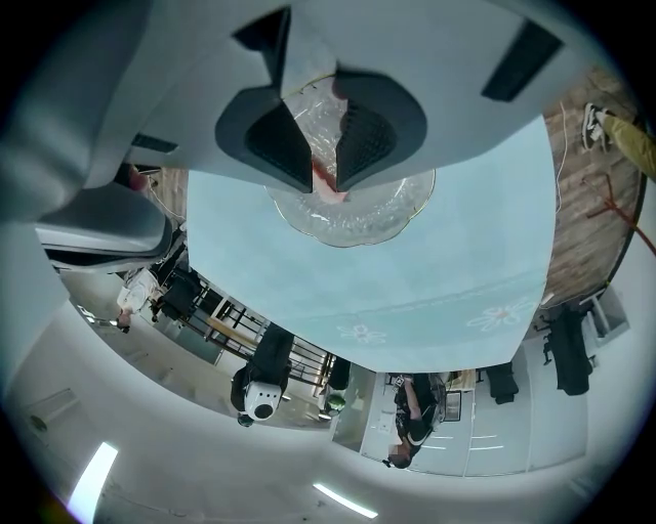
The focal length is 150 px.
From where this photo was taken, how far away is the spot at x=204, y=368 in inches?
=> 113.7 inches
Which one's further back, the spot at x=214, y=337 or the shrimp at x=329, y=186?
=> the spot at x=214, y=337
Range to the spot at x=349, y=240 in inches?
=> 7.2 inches
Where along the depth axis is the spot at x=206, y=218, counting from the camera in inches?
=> 9.7 inches
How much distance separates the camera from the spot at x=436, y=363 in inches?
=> 19.5 inches
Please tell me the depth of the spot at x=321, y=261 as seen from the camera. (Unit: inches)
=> 9.7 inches
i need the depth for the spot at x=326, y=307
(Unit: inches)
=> 14.2 inches
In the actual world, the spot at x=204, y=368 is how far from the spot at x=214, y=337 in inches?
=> 73.8 inches
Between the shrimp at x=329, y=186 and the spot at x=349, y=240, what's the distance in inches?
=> 2.6 inches
